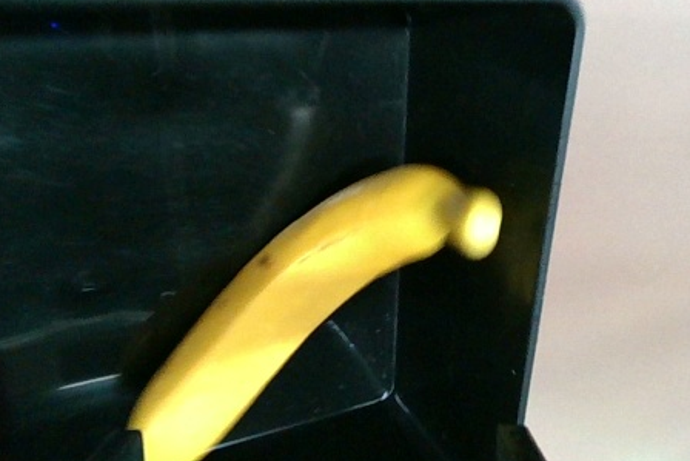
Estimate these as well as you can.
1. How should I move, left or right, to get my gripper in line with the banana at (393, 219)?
right
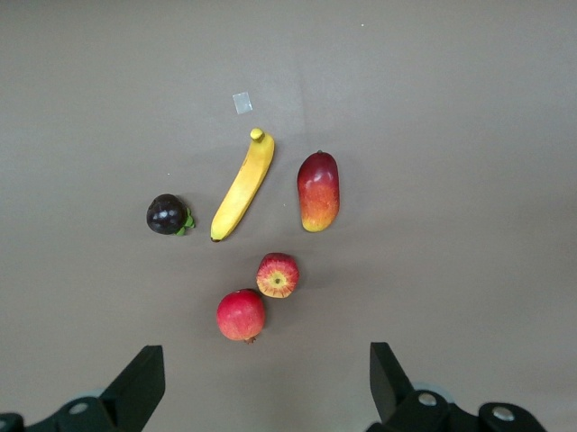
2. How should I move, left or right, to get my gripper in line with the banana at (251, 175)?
left
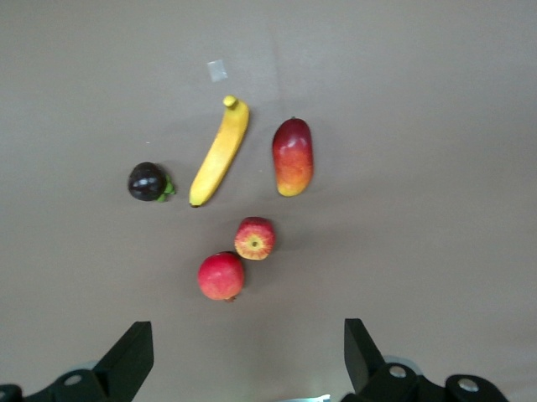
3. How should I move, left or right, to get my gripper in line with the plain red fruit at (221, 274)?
left
